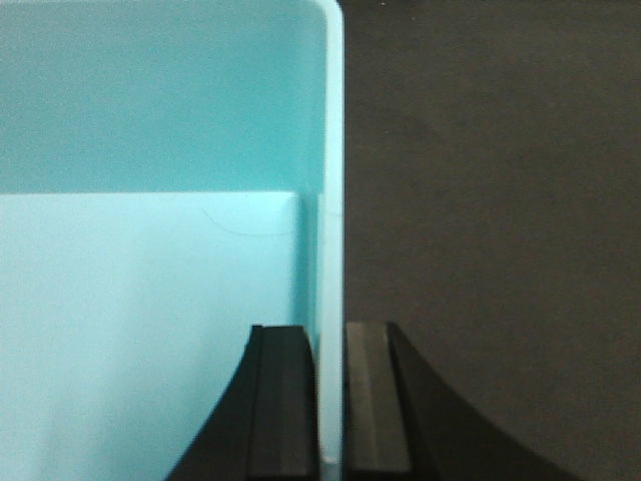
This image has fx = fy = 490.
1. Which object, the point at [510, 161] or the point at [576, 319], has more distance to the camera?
the point at [510, 161]
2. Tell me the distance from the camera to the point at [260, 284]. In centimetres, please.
around 22.8 cm
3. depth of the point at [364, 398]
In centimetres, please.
around 9.3 cm
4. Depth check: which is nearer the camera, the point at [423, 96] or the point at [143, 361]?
the point at [143, 361]
